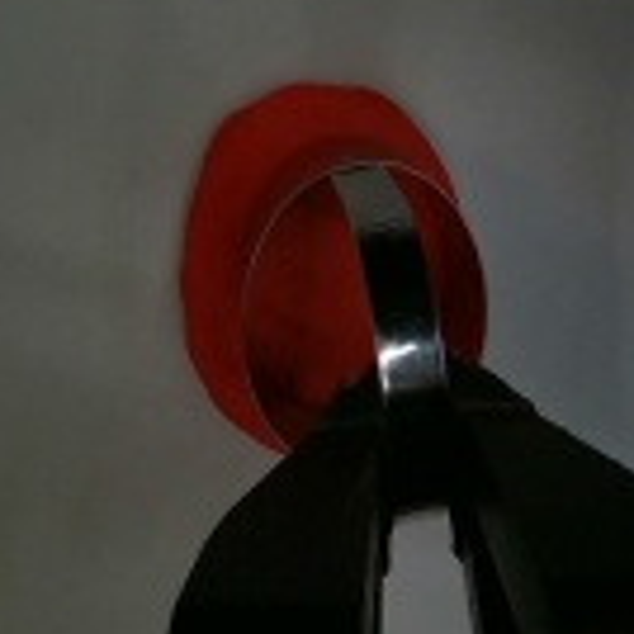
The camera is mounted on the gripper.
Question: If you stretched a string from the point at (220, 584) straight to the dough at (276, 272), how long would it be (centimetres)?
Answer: About 11.8cm

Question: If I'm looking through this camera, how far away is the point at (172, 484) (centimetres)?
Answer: About 21.9cm

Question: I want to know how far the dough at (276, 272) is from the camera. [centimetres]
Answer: About 19.2cm

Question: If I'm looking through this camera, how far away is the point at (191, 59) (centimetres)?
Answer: About 19.5cm

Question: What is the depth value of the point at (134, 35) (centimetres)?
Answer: About 19.2cm

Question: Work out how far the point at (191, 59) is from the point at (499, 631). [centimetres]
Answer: About 13.4cm

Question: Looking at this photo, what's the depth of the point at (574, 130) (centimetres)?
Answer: About 20.9cm

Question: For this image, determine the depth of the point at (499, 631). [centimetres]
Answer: About 11.1cm

